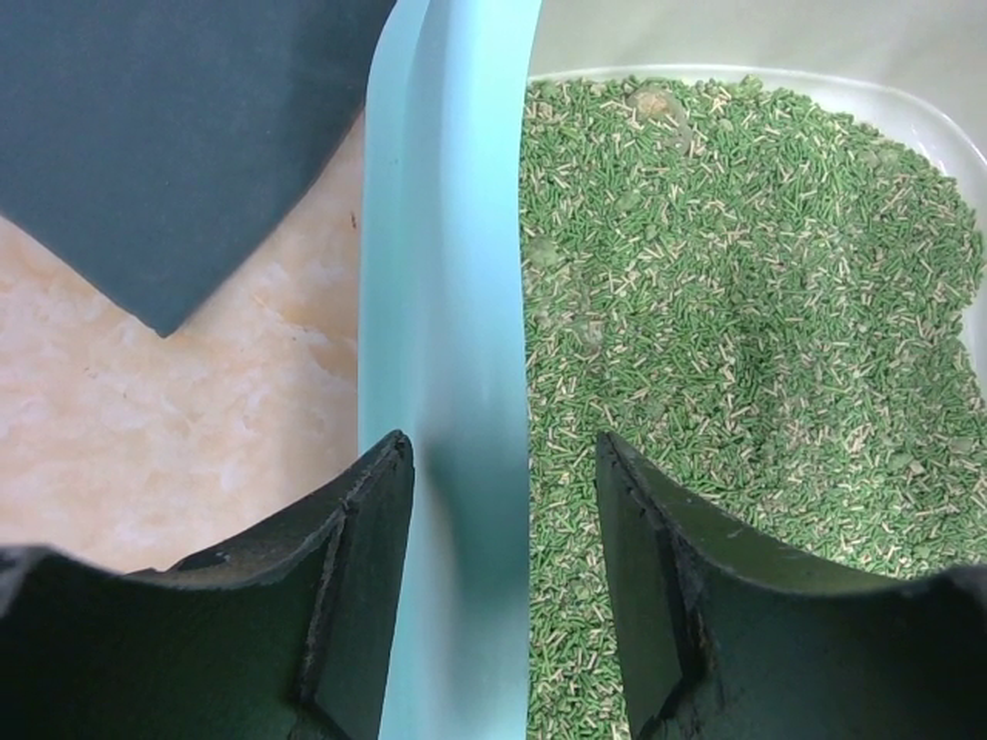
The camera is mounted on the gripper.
[INFO] the litter box at <896, 65> L/R: right
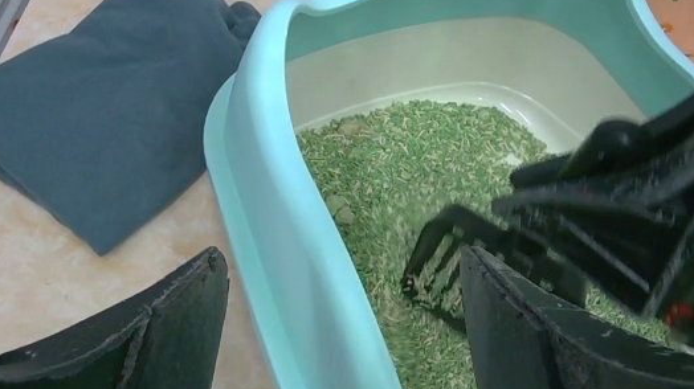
[INFO] the litter box at <548, 37> L/R: right
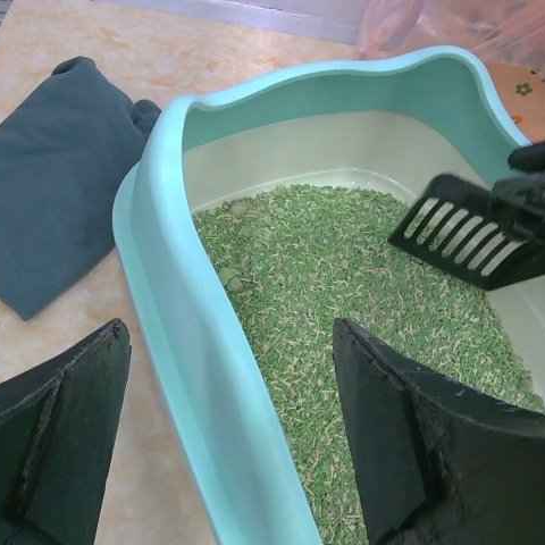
[INFO] the litter box at <384, 125> L/R: right
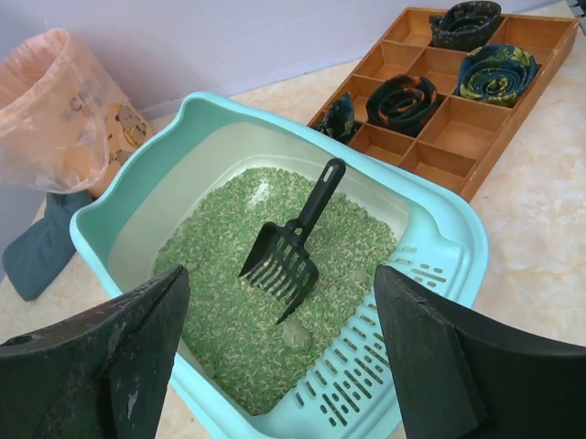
[INFO] the handle at <334, 169> L/R: right
